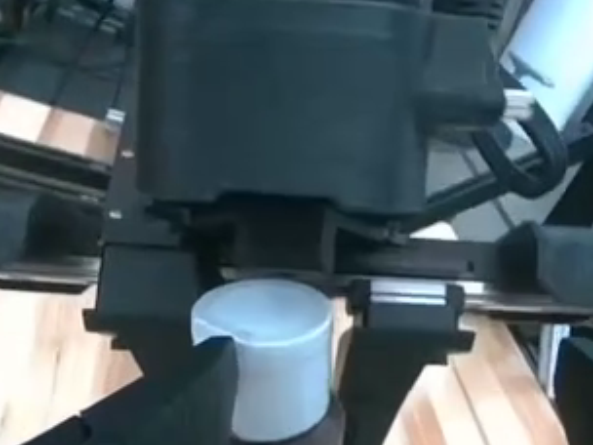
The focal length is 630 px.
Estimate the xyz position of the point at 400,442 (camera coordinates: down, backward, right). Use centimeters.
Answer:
(16.4, -46.0, 7.9)

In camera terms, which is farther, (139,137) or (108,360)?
(108,360)

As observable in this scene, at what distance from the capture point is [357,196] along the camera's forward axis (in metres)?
0.099

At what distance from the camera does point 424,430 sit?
480 millimetres

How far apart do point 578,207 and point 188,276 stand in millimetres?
538

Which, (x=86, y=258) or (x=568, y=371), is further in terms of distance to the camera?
(x=86, y=258)

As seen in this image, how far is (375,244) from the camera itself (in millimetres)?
162

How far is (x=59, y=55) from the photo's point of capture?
2309 millimetres

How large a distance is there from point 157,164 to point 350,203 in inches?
1.22

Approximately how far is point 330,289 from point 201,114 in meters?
0.073

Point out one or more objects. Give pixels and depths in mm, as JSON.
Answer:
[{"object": "small brown paint bottle", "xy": [270, 406], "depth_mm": 112}]

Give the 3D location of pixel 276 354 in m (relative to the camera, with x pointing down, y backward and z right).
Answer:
(0.023, -0.108, -0.003)

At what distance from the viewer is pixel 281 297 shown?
4.78 inches

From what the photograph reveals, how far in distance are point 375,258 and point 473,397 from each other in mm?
423

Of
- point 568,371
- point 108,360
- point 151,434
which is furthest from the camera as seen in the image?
point 108,360

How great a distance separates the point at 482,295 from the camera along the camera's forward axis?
16.4 cm

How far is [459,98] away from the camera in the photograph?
0.327 ft

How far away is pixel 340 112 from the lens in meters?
0.099
